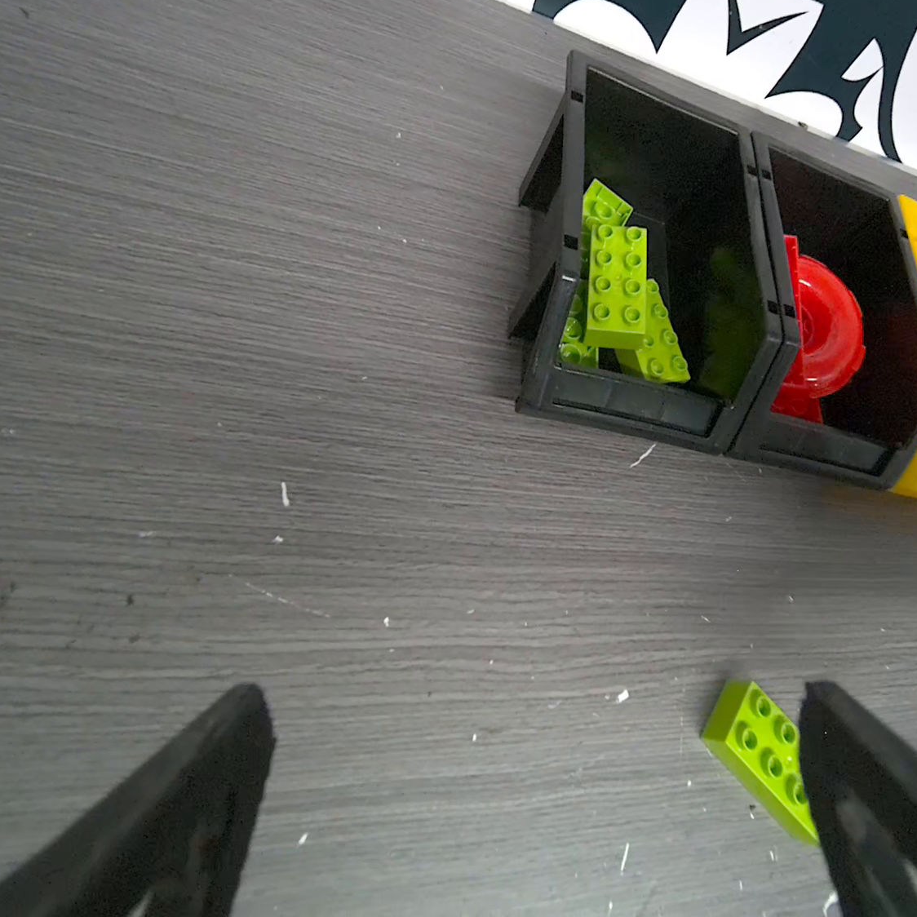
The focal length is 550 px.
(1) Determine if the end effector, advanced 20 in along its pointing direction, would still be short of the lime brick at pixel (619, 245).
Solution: no
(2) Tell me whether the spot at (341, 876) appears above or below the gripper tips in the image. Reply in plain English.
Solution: The spot at (341, 876) appears below the gripper tips in the image.
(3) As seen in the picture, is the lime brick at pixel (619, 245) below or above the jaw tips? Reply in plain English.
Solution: The lime brick at pixel (619, 245) appears above the jaw tips in the picture.
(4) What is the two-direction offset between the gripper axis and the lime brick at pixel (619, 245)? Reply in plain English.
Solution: To line the gripper up with the lime brick at pixel (619, 245) in its own frame, it should move 5.3 cm to the right and 2.7 cm up.
